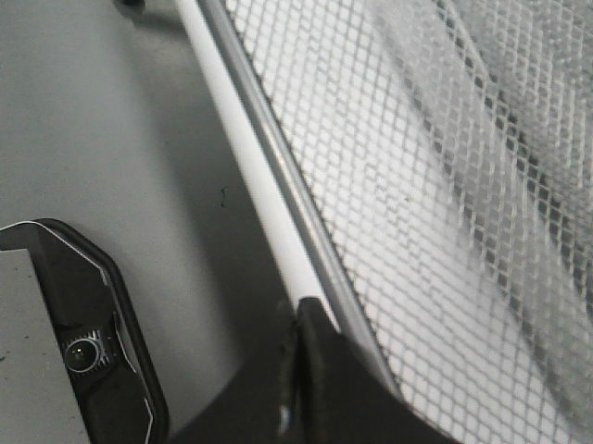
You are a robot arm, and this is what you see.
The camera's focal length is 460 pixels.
Point x=578, y=68 is how far from point x=236, y=218? Measure in centimetres. No need to be exact. 78 cm or so.
How far from the camera would you say point x=576, y=253 is? Measure in centimetres. No need to be exact. 20 cm from the camera.
For the log: distance between point x=59, y=293 and point x=547, y=219? Measure in centimetres. No need to be exact. Best guess: 75 cm.
What's the range from the camera to point x=59, y=25? Measure in centimetres. No need to be exact. About 101 cm from the camera.
Checking: how far is point x=59, y=25 from point x=576, y=253? Measure in centimetres. No need to be exact. My estimate is 111 cm.
Give the depth of point x=578, y=68 relative to the camera. Measure in centimetres. No need to be exact. About 23 cm from the camera.
From this vantage point, how far off is point x=236, y=218? Measure in centimetres. No need to be exact. The depth is 96 cm.
